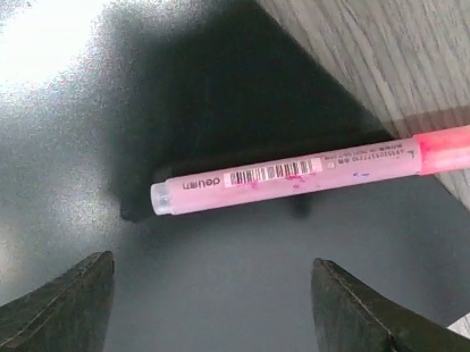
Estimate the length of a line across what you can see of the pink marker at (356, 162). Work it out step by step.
Actual size ≈ 1.1 cm
Opposite edges: (353, 147), (360, 183)
Size in the image = √((360 − 353)² + (183 − 147)²) = 37 px
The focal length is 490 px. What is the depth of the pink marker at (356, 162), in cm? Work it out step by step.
Depth = focal length × actual size ÷ size in the image = 490 × 1.1 ÷ 37 = 14.6 cm
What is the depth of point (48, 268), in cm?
18.3
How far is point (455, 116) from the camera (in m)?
0.151
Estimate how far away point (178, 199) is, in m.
0.156
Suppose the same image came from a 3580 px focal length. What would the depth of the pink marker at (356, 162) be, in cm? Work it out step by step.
Depth = focal length × actual size ÷ size in the image = 3580 × 1.1 ÷ 37 = 106.4 cm
